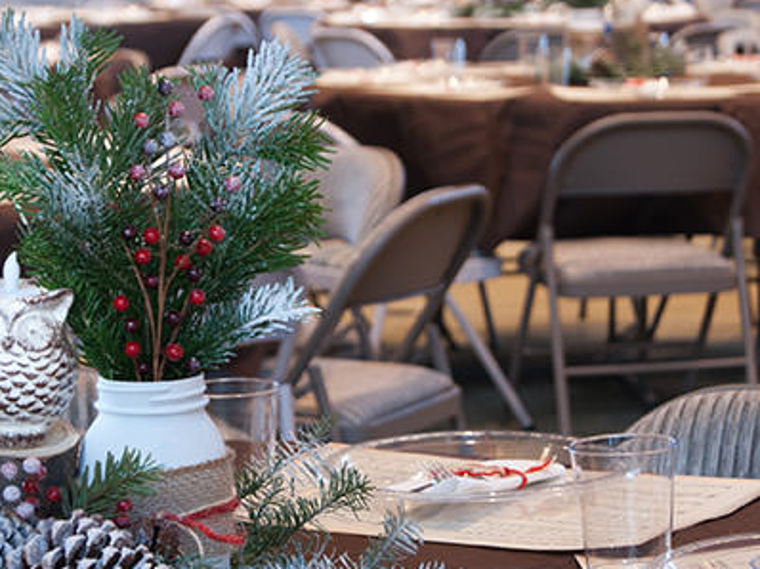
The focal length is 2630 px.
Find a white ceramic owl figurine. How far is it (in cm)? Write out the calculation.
Location: (8, 359)
Edges: (6, 264), (10, 447)
Size in pixels = sqrt((10 - 6)^2 + (447 - 264)^2) = 183 px
Real size: about 11.8 cm
Distance = focal length * real size / size in pixels = 2630 * 11.8 / 183 = 169.6 cm
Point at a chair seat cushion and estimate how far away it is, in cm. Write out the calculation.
Location: (633, 266)
Edges: (520, 262), (734, 270)
Size in pixels = sqrt((734 - 520)^2 + (270 - 262)^2) = 214 px
Real size: about 37.2 cm
Distance = focal length * real size / size in pixels = 2630 * 37.2 / 214 = 457.2 cm
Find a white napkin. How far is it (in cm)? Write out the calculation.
Location: (482, 482)
Edges: (386, 489), (564, 468)
Size in pixels = sqrt((564 - 386)^2 + (489 - 468)^2) = 179 px
Real size: about 14.3 cm
Distance = focal length * real size / size in pixels = 2630 * 14.3 / 179 = 210.1 cm
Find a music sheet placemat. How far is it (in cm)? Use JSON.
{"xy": [529, 510], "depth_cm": 208.7}
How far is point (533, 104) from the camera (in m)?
4.881
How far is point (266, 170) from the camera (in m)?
1.774
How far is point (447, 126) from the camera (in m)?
4.983
